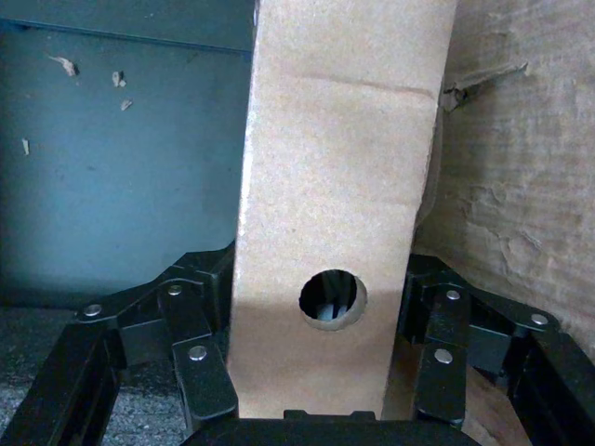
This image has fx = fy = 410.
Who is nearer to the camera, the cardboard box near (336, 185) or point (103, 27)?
The cardboard box near (336, 185) is closest.
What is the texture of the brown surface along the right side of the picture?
Wrinkled and creased
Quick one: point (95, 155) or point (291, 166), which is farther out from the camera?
My answer is point (95, 155).
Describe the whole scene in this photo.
A black two-fingered robot gripper reaches in from the bottom edge, with its fingers on either side of a long tan cardboard piece that has a round hole in it. To the left is a flat blue-green surface with a few small scraps on it, and below that a dark speckled area. On the right is a wrinkled, brownish cardboard surface.
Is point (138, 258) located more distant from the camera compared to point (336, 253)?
yes
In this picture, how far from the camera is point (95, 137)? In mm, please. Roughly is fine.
Maybe 254 mm.
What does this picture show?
It shows a black gripper with its fingers on both sides of a tan cardboard object, next to a blue-green surface and more cardboard.
